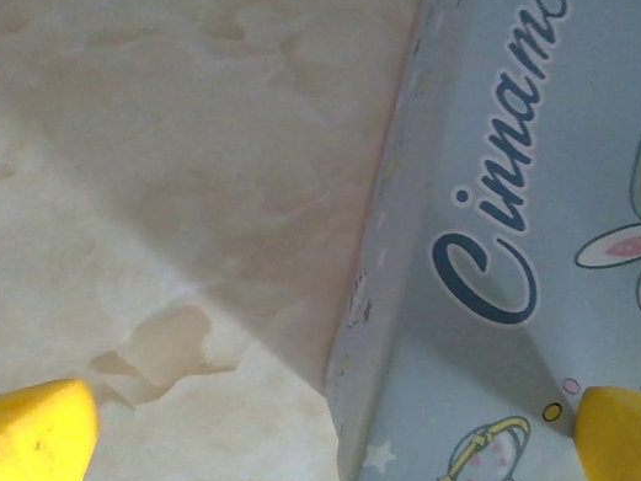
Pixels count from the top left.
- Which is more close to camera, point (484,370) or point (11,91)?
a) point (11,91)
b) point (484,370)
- b
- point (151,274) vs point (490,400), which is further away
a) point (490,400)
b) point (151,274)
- b
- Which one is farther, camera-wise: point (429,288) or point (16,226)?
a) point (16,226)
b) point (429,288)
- a
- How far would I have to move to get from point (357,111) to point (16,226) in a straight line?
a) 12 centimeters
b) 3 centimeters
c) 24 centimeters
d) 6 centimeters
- a
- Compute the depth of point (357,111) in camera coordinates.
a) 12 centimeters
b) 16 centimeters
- b
